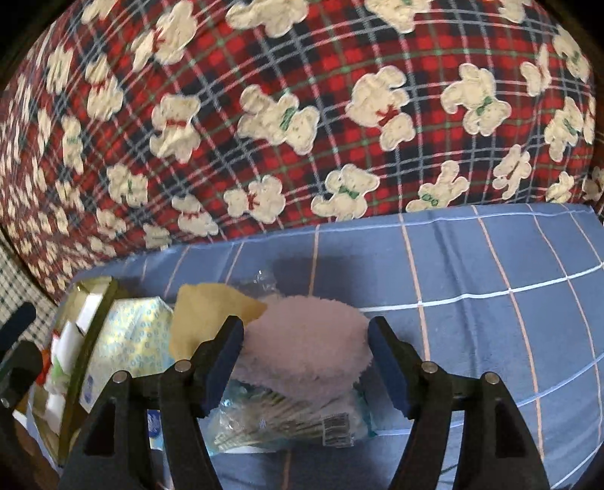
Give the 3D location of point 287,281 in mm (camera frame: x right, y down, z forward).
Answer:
(-16, 21, 214)

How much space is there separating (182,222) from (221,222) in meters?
0.055

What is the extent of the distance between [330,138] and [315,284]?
0.133m

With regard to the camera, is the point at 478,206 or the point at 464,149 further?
the point at 478,206

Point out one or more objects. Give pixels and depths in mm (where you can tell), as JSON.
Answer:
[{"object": "sponge", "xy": [211, 313], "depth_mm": 131}, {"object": "blue checked sheet", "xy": [491, 302], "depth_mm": 140}, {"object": "clear plastic packet", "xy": [295, 418]}]

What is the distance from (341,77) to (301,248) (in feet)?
0.558

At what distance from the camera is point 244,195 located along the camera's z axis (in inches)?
9.59

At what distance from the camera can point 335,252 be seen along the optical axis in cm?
22.3

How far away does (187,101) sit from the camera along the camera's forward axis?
150 millimetres

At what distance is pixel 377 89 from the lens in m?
0.147

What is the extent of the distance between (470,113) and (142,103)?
11.98 inches

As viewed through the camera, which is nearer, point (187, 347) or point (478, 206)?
point (187, 347)

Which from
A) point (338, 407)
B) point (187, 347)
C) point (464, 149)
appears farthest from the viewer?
point (464, 149)

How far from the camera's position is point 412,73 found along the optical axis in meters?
0.129

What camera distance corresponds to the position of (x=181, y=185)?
0.731 feet

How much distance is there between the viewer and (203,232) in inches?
11.54

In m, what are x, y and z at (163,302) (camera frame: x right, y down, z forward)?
(-0.121, 0.037, 0.170)

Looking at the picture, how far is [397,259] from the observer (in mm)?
197
